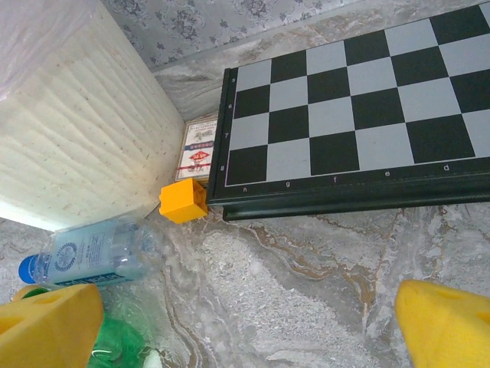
To get to the checkerboard at 381,109 in this view, which way must the blue-capped bottle slide, left or right?
Answer:
right
Left or right: which way does the checkerboard at 381,109 travel to reach the yellow cube at 182,198 in this shot?
Answer:
left
is the blue-capped bottle down or up from the checkerboard at 381,109 in the frame
Answer:
down
Suppose the gripper extends 50 cm forward. Do the fingertips end up short of the point level with the yellow cube at 182,198? Yes or no?
Answer:
no
Starting at the yellow cube at 182,198 in the picture, would you move down or up to reach the checkerboard at 381,109?
Answer:
up
Does a forward move of 30 cm take the gripper's fingertips past the blue-capped bottle? Yes or no?
Answer:
yes
